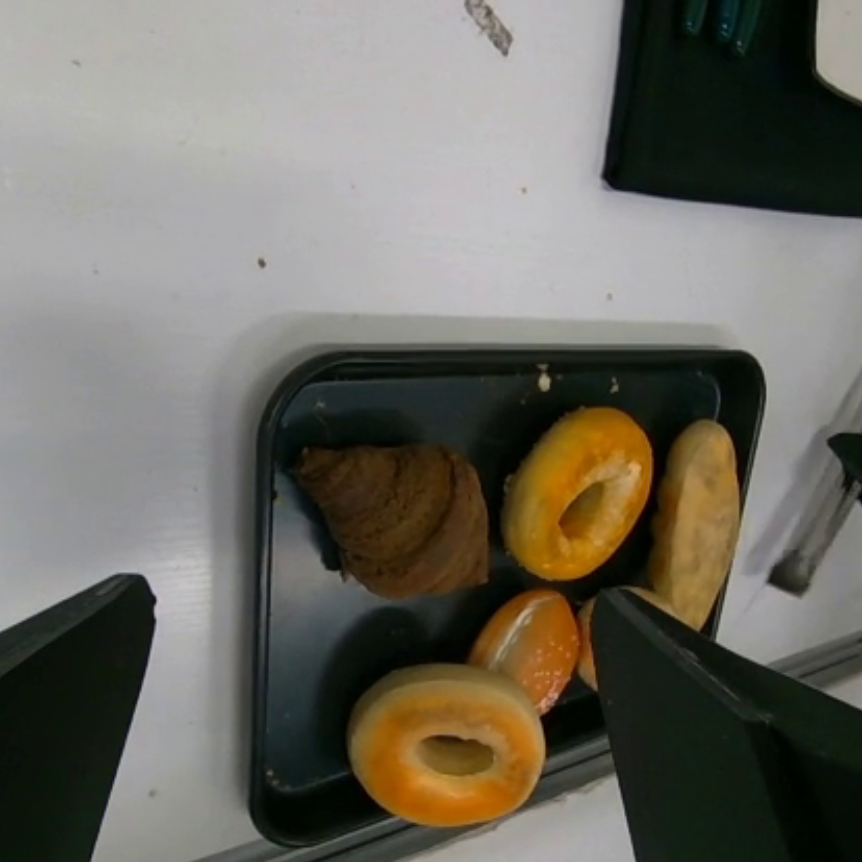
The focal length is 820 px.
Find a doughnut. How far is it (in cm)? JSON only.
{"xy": [448, 748], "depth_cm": 40.3}
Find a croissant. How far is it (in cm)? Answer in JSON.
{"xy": [407, 511], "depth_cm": 35.4}
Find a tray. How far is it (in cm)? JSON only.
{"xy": [327, 636], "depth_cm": 39.3}
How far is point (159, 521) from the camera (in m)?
0.327
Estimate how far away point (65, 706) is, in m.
0.106
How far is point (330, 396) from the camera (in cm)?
35.5
